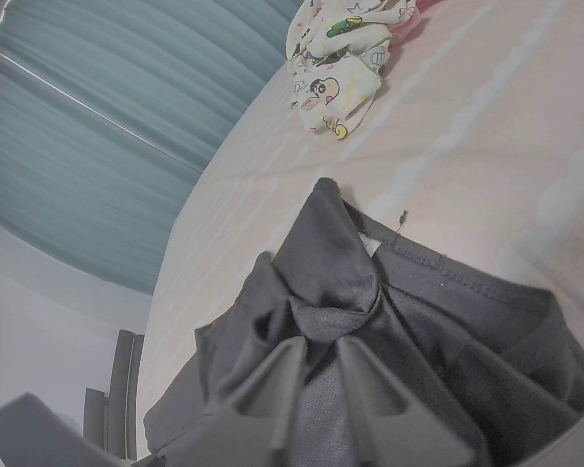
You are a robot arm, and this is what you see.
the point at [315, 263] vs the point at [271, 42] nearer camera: point at [315, 263]
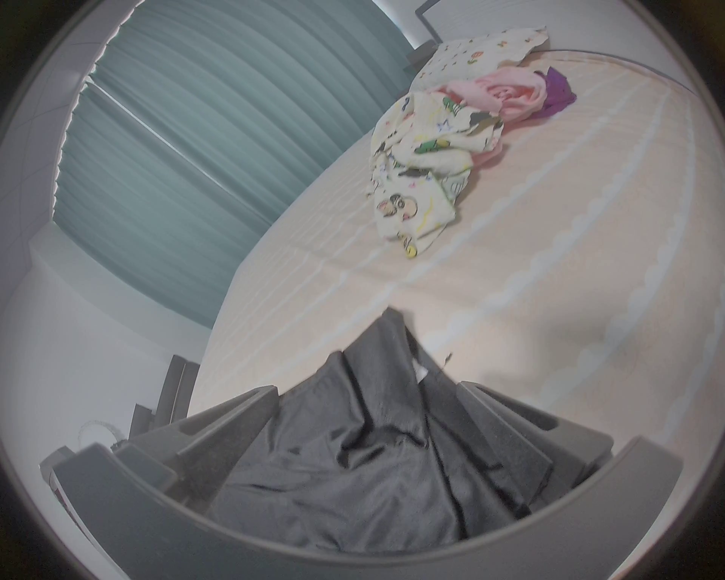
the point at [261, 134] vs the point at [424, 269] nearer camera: point at [424, 269]
